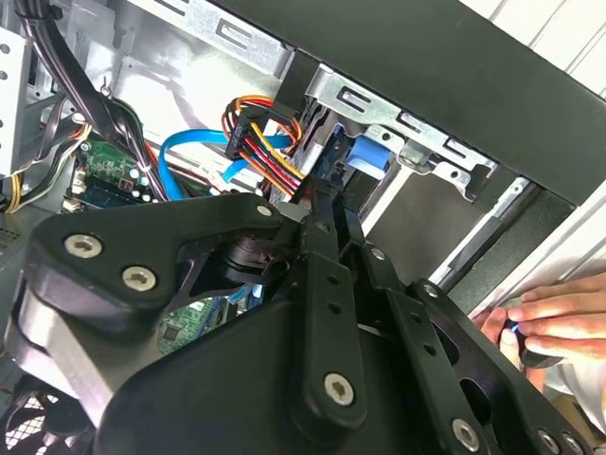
<question>Let's figure out how wide the blue carrier at column 368, row 155 is. In centimeters, please.</question>
<answer>~1.6 centimeters</answer>
